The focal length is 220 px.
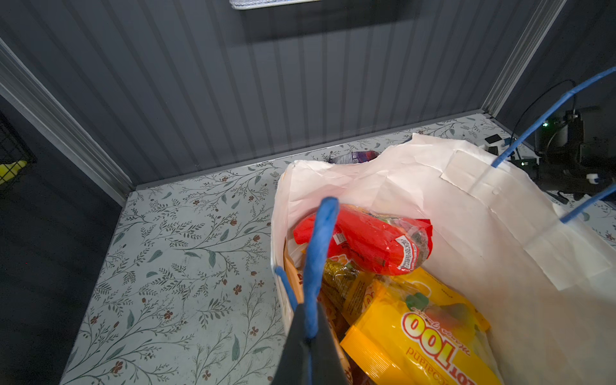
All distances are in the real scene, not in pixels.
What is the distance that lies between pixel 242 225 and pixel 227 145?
24.4 centimetres

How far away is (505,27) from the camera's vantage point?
0.581 metres

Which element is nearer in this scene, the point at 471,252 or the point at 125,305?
the point at 471,252

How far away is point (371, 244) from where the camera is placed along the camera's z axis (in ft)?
0.715

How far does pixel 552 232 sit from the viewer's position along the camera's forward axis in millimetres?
177

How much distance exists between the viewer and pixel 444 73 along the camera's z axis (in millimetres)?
634

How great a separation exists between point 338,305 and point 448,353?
0.105 metres

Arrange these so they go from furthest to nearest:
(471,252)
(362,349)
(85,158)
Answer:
(85,158) → (471,252) → (362,349)

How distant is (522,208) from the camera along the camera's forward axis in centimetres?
19.2

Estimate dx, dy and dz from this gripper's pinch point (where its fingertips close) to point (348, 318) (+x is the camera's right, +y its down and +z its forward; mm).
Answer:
(44, 76, 139)

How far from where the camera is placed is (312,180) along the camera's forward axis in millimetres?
208

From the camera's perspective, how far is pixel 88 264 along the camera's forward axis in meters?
0.480

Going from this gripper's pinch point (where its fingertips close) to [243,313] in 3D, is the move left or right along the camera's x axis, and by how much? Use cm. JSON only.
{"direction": "left", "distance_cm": 11.7}

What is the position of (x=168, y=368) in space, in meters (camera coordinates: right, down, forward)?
(-0.226, 0.265, 0.348)

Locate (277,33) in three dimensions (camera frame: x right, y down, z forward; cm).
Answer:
(-6.7, -32.2, 46.7)

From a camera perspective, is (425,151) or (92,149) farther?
(92,149)

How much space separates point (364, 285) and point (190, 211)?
0.471 meters

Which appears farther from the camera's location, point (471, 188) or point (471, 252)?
point (471, 252)

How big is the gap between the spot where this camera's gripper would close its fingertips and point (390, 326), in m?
0.140

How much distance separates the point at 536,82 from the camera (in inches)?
24.54

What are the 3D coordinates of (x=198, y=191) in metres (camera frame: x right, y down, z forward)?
(-0.296, -0.004, 0.581)

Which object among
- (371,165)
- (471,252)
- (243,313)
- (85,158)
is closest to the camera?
(371,165)

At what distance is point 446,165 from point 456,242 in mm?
95

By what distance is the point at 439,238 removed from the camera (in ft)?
0.926

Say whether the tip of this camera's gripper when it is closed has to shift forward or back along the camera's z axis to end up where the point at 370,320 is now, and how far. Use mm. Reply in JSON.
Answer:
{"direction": "forward", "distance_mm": 105}

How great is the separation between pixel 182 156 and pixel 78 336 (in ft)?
1.349

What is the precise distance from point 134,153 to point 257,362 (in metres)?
0.566
